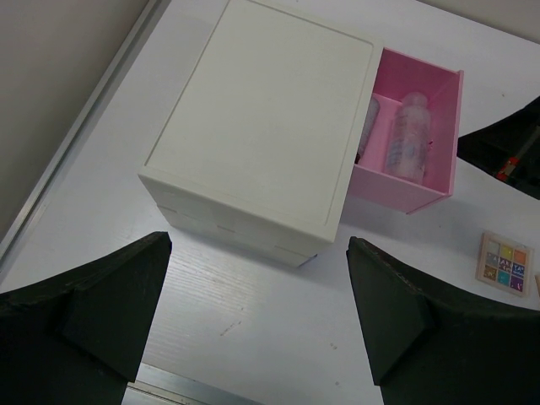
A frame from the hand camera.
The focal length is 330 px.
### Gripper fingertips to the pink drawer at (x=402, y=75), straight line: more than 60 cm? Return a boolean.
False

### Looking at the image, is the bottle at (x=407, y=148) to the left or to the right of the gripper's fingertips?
right

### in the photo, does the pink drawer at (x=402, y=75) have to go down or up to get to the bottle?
down

